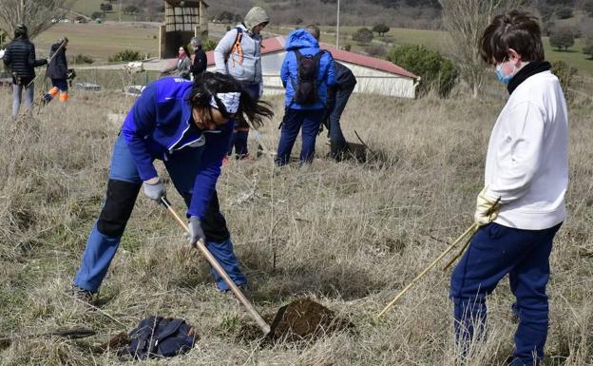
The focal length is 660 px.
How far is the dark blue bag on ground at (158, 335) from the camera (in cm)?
316.6
